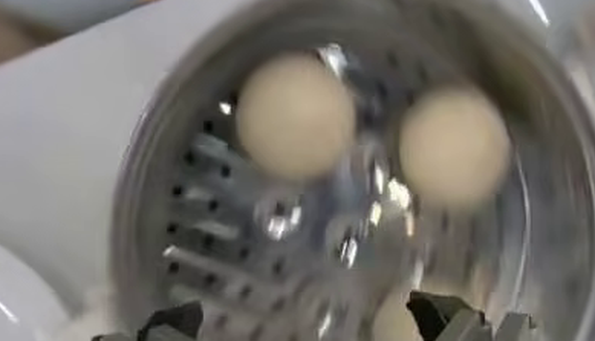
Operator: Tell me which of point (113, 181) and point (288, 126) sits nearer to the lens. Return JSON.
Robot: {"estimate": "point (288, 126)"}
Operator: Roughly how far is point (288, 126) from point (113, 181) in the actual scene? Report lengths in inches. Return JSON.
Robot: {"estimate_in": 8.8}
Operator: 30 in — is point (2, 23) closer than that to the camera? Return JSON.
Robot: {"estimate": false}
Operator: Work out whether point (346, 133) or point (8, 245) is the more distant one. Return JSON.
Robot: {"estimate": "point (8, 245)"}
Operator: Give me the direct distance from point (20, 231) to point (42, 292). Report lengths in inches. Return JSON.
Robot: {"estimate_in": 2.3}
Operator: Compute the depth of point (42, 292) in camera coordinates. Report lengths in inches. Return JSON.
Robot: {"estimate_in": 16.2}
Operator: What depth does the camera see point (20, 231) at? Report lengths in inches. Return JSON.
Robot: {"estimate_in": 16.7}
